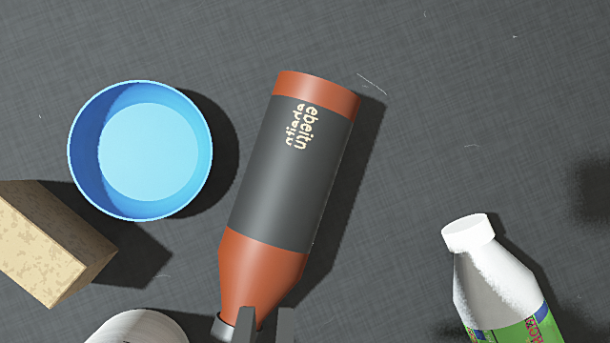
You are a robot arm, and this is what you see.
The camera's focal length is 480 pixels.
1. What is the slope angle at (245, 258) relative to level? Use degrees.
about 22 degrees
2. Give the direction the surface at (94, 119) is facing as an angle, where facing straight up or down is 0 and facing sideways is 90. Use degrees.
about 54 degrees
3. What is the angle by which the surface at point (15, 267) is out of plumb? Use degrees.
about 90 degrees
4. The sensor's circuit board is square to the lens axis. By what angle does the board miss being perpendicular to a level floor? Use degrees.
about 85 degrees
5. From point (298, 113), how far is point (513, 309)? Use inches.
about 7 inches
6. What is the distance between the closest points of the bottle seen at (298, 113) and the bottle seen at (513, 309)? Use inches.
about 3 inches
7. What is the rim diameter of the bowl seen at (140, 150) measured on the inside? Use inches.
about 3 inches
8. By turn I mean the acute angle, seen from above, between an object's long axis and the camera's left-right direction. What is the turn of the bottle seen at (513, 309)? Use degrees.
about 65 degrees
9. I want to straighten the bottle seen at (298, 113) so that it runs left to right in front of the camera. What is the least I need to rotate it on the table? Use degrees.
about 71 degrees
